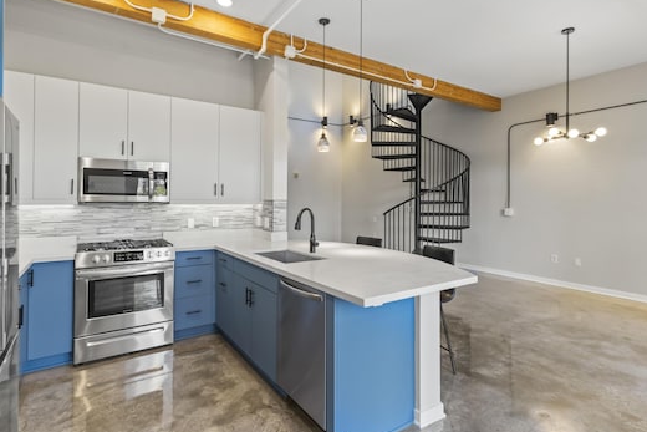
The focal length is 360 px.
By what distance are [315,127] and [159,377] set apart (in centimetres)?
616

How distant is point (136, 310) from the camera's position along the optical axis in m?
3.17

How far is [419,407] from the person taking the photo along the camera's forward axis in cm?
209

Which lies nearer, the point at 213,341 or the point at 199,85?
the point at 213,341

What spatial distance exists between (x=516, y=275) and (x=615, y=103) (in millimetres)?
2920

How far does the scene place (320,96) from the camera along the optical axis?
7895mm

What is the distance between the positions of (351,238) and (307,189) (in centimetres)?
165

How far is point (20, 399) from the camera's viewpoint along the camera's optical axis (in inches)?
96.1

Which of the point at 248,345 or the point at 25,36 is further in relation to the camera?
the point at 25,36

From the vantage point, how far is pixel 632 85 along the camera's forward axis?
4668 millimetres

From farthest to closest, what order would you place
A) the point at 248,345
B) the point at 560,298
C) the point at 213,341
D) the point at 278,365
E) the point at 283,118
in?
1. the point at 560,298
2. the point at 283,118
3. the point at 213,341
4. the point at 248,345
5. the point at 278,365

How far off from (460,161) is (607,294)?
3.10 meters

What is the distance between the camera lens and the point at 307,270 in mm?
2230

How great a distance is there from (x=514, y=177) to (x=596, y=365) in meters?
3.73

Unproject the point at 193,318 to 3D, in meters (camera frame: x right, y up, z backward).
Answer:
(-1.24, -0.97, -3.47)

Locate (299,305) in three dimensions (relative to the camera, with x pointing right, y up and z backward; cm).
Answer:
(-14, -52, -210)

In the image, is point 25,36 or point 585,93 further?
point 585,93

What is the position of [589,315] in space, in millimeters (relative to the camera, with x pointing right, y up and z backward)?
(3093, -1157, -4112)

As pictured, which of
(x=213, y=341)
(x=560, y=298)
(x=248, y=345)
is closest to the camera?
(x=248, y=345)

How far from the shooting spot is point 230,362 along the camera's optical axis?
9.75 ft

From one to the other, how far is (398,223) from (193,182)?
16.4 feet

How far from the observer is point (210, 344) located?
11.0ft

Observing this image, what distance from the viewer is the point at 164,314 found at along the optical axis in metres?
3.28
